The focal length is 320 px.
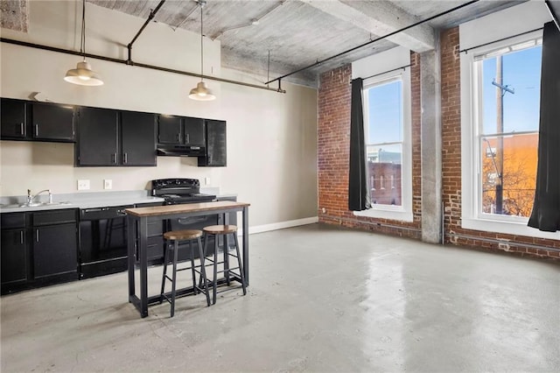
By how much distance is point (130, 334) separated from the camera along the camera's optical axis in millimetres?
2588

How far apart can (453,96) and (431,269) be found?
3.06 m

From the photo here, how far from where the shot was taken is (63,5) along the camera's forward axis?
4.22 metres

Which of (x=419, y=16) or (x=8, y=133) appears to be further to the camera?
(x=419, y=16)

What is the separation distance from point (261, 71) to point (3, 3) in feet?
14.2

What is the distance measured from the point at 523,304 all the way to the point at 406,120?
3.88 m

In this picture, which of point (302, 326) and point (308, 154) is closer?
point (302, 326)

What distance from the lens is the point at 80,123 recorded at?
4125 mm

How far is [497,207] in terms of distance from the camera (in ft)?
16.7

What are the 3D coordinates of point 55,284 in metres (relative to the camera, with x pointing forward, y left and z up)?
(3.74, 2.65, -1.15)

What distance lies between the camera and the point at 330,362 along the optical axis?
2170 millimetres

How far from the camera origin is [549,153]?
4273 mm

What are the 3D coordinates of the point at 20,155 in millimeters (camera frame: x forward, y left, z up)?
(3957, 3235, 387)

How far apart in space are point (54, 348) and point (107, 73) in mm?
3670

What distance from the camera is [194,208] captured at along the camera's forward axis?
318cm

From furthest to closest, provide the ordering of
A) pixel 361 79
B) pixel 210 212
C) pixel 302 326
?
pixel 361 79
pixel 210 212
pixel 302 326

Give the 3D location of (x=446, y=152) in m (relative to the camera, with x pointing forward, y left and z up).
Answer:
(5.55, -2.92, 0.59)

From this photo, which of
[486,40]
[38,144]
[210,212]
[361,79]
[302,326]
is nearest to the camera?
[302,326]

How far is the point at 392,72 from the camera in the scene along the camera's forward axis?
246 inches

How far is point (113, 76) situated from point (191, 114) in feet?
4.11

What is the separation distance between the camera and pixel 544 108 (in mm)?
4332

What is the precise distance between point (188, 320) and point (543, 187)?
4816mm

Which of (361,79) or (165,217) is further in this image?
(361,79)
